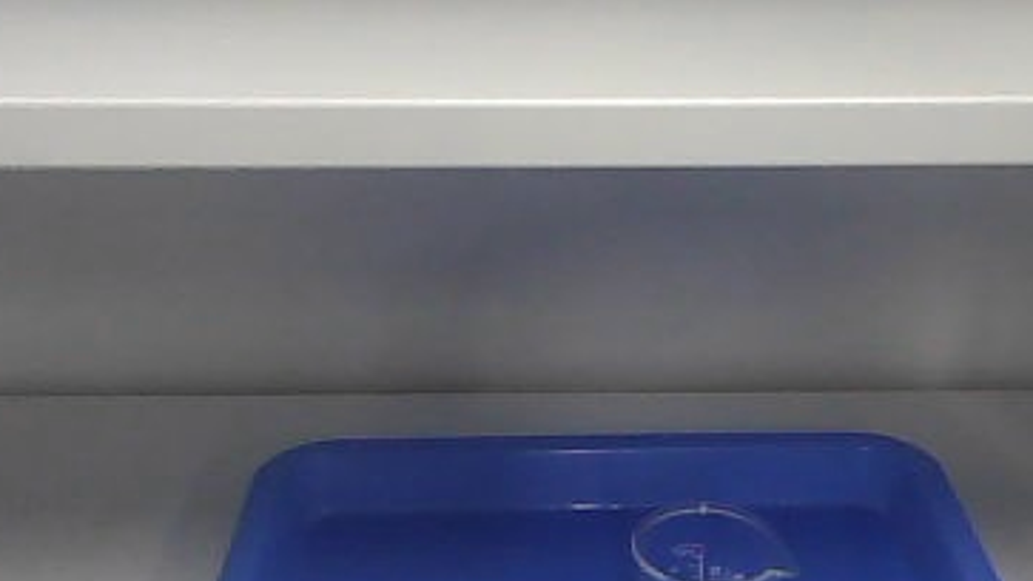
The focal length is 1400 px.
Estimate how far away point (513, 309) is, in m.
0.804
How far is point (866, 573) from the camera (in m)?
0.650
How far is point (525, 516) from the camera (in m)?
0.690
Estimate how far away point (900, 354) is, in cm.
81.2
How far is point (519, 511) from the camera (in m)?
0.691
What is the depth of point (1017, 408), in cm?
79.1
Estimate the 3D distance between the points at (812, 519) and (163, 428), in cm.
35.6
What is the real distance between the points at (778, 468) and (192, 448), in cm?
31.2
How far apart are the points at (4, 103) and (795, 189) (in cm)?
48.1
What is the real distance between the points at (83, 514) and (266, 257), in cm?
17.2
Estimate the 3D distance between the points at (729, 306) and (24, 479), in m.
0.393
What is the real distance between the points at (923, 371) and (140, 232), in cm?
45.1
